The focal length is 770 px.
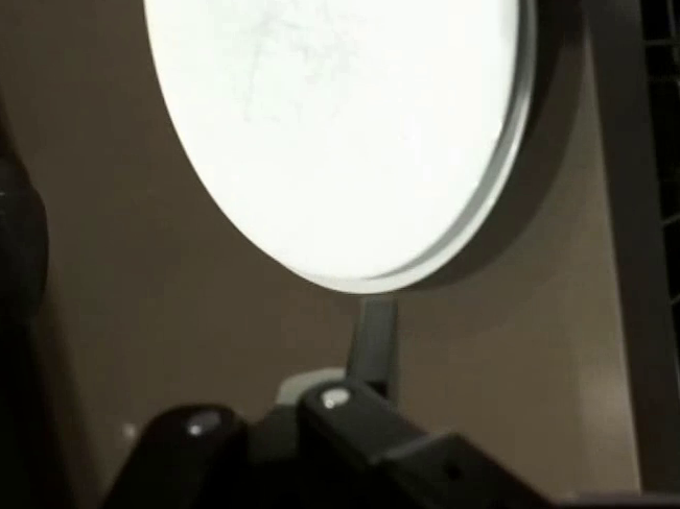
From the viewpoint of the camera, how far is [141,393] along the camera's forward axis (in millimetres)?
551

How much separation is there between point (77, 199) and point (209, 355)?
0.517 feet

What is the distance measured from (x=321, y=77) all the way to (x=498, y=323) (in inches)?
4.61

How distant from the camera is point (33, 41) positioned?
0.54m

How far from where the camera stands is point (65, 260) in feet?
1.92

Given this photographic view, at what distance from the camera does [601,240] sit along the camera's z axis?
0.829 feet

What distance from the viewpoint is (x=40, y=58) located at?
53.5 centimetres

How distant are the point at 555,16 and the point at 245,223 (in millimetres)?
162

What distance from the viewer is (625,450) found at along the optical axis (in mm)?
265

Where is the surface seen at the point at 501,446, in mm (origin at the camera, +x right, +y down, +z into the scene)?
(67, 80, 309)

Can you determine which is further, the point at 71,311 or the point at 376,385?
the point at 71,311

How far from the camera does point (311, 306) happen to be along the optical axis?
38.5 centimetres

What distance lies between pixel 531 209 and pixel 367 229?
62 mm

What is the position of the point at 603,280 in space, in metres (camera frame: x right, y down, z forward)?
(0.091, 0.009, 0.256)

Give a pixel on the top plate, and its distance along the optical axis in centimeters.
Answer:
(345, 70), 28.5 centimeters

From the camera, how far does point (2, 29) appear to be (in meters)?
0.56

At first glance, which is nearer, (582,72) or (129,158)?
(582,72)

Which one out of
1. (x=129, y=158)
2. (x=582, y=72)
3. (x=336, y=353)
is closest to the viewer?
(x=582, y=72)
